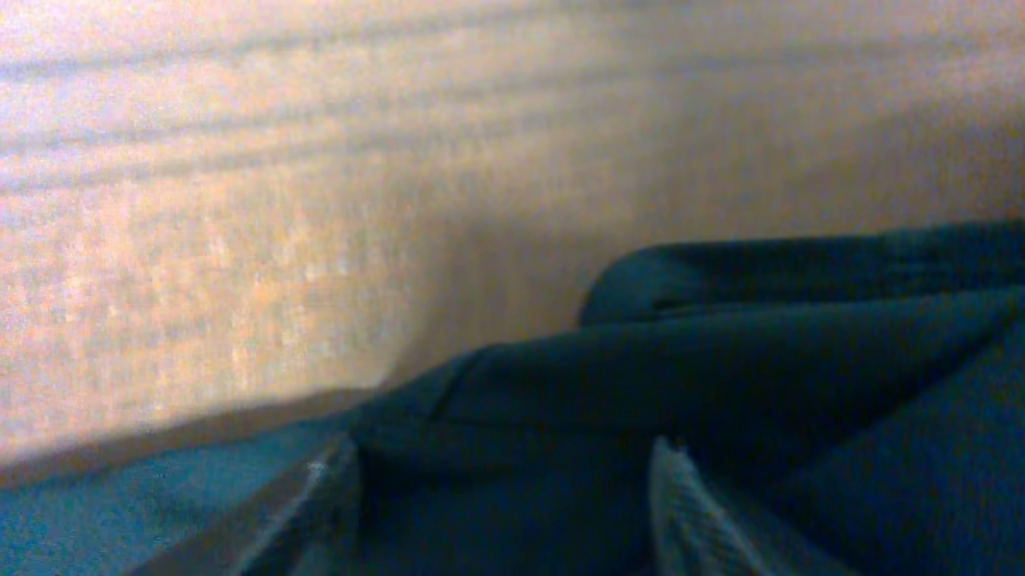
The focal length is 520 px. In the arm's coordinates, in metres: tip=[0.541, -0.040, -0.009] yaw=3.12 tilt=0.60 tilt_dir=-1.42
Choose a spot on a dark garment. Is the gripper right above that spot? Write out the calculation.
Dark garment: pixel (763, 426)
Spot straight below the gripper: (509, 471)
Gap right in the picture ≈ 0.046 m
Gap up in the picture ≈ 0.010 m
Picture right, in the arm's axes = (cos(yaw), sin(yaw)) = (cos(3.12), sin(3.12)) = (-1.000, 0.022)
Picture up, in the arm's axes = (-sin(yaw), cos(yaw)) = (-0.022, -1.000)
Move = gap right × picture right + gap up × picture up = 0.046 × (-1.000, 0.022) + 0.010 × (-0.022, -1.000) = (-0.046, -0.009) m
Goal = tip + move = (0.541, -0.040) + (-0.046, -0.009) = (0.495, -0.049) m
Length of the move = √((-0.046)² + (-0.009)²) = 0.047 m
Lined up (within 0.02 m)? 0.047 ≥ 0.02, so no
